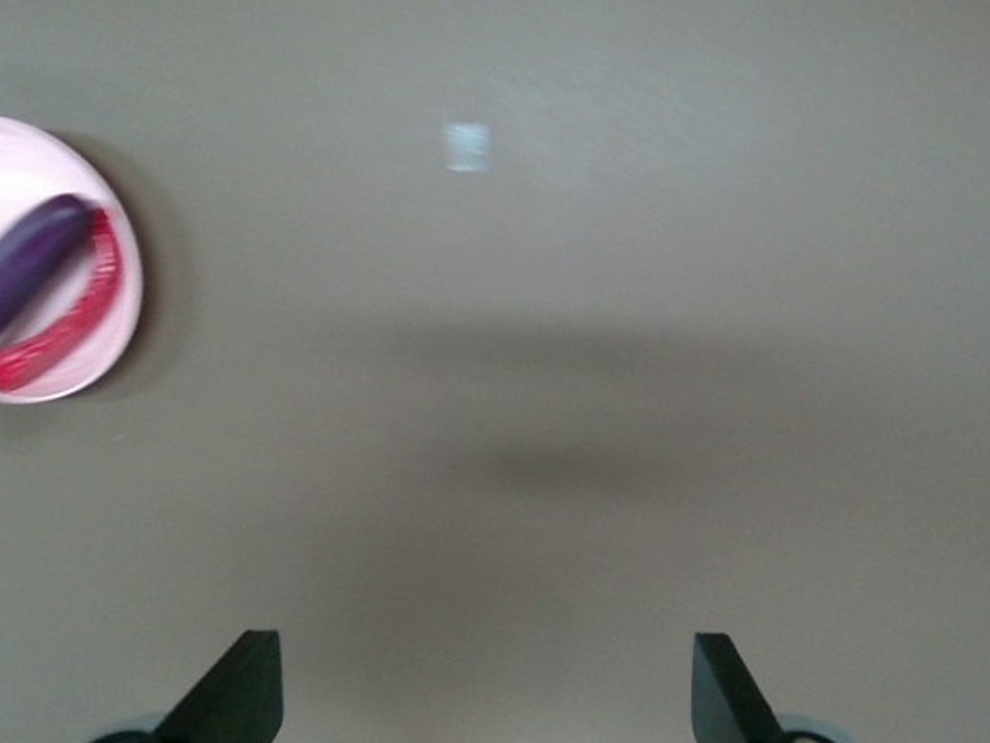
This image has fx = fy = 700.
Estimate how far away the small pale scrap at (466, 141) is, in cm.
46.7
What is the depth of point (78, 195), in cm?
47.9
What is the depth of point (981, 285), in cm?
47.1
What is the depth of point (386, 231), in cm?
48.7
